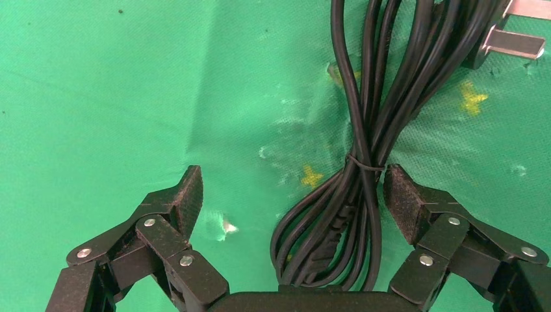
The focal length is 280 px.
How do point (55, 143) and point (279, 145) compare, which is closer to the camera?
point (279, 145)
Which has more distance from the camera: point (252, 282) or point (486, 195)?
point (252, 282)
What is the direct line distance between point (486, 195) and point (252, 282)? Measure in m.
0.152
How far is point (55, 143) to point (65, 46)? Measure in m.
0.070
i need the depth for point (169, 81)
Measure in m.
0.168
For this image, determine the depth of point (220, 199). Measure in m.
0.183
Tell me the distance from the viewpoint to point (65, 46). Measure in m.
0.181
